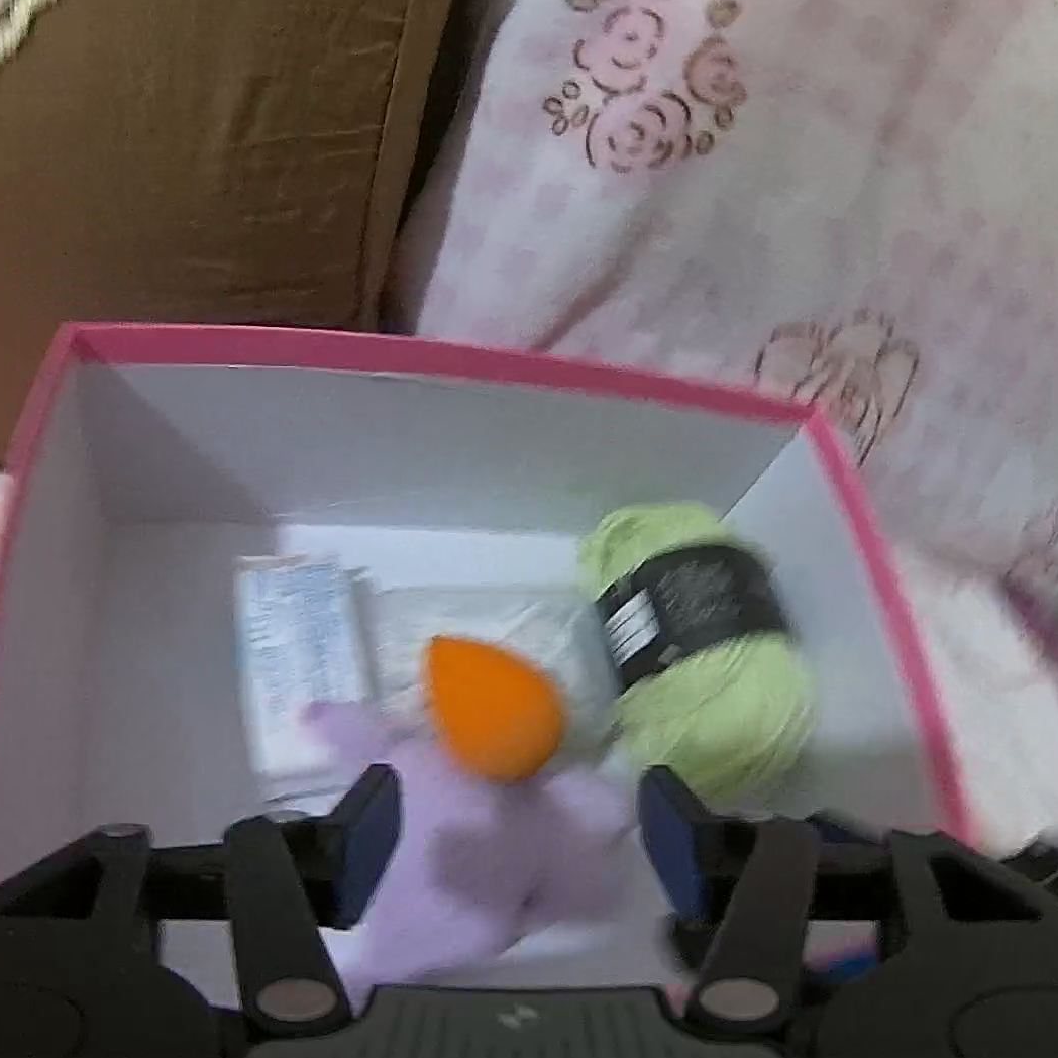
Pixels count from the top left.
Q1. If the green yarn ball @ (713, 659) is struck on the side facing away from the printed packet @ (304, 640), which way does it get knocked from the camera's view, right or left?
A1. left

Q2. If the arm carries something sideways from the printed packet @ (304, 640) to the orange egg-shaped sponge @ (496, 716), which direction does it move across the picture, left or right?
A2. right

Q3. If air were blown at the pink flowered pillow @ (859, 236) from the photo's middle outward, which way would the pink flowered pillow @ (859, 236) be pushed, right or left?
A3. right

